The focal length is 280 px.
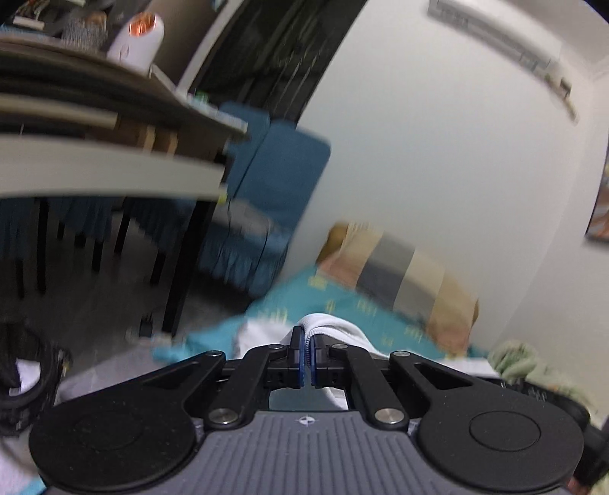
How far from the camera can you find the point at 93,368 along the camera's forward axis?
646mm

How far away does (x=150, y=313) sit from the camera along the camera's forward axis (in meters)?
1.022

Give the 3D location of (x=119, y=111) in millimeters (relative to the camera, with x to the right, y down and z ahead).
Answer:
(-369, -304, 404)

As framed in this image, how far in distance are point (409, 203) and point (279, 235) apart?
2.159 feet

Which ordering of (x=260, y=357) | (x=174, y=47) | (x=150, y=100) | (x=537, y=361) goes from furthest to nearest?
(x=174, y=47)
(x=537, y=361)
(x=150, y=100)
(x=260, y=357)

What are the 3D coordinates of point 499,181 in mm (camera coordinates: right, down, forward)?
(1002, -436, 1173)

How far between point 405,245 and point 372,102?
772mm

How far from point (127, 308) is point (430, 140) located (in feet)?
5.252

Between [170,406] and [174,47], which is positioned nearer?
[170,406]

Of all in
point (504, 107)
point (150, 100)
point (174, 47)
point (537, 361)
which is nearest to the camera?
point (150, 100)

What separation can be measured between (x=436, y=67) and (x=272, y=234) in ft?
4.187

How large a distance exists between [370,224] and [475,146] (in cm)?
72.4

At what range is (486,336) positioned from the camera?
130.0 cm

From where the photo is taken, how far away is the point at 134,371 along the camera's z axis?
738mm

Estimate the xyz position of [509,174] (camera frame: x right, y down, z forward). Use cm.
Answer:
(106.9, -48.0, 114.8)

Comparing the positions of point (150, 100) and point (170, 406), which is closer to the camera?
point (170, 406)

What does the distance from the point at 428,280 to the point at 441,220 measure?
363 millimetres

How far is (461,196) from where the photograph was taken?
4.082 ft

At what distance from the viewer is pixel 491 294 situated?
1.264 metres

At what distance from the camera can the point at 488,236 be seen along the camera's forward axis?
123.1 centimetres

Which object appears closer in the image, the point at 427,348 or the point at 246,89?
the point at 427,348

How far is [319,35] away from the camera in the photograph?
52.83 inches

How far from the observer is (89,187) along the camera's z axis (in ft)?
1.255
